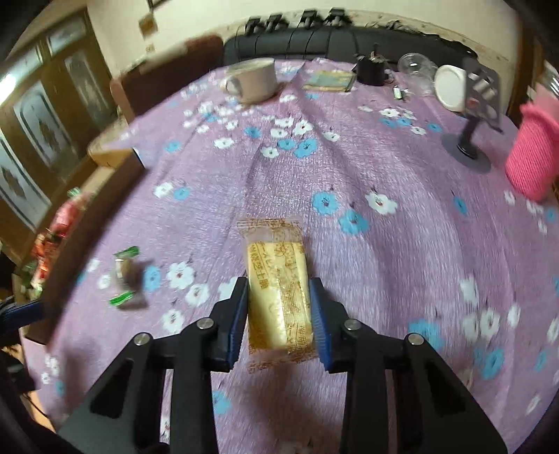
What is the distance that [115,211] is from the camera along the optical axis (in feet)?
0.679

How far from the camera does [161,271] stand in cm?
14.7

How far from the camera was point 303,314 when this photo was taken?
0.107m

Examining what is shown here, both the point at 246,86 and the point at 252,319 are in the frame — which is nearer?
the point at 252,319

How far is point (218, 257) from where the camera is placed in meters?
0.146

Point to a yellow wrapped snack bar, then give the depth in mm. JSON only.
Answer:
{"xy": [277, 296], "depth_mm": 110}

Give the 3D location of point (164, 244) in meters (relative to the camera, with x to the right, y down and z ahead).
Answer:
(-0.095, 0.011, 0.162)

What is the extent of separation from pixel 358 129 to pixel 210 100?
0.292 metres

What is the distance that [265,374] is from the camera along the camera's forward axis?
10.1cm

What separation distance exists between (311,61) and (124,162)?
1.531ft

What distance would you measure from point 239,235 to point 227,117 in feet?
0.701

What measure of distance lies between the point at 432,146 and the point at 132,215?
342mm

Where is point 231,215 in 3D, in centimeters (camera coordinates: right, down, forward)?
(-3.6, -1.2, 16.6)

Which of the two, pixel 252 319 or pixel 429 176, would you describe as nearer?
pixel 252 319

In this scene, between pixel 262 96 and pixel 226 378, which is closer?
pixel 226 378

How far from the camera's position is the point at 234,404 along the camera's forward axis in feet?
0.294

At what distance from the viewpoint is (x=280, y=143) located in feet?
0.696

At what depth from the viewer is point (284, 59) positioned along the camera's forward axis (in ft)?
3.300
